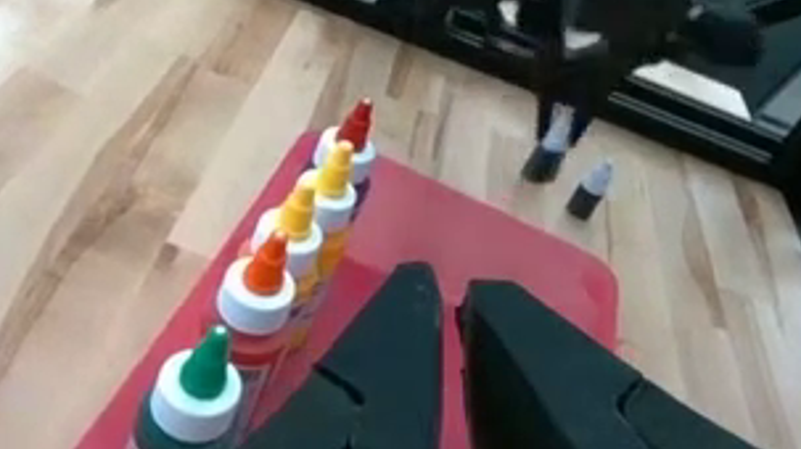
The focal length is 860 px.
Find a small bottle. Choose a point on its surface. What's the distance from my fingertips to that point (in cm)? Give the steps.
Where the fingertips would meet: at (462, 306), depth ≈ 11.0 cm
Small bottle: at (183, 426), depth ≈ 26.6 cm
Ahead = object depth - fingertip depth = 26.6 - 11.0 = 15.6 cm
Right of the fingertips ≈ -7.2 cm
Down from the fingertips ≈ 6.5 cm
Total distance = √(ahead² + right² + down²) = √(15.6² + (-7.2)² + 6.5²) = 18.4 cm
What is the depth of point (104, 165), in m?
0.482
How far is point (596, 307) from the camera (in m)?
0.531
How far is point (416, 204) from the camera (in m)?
0.549
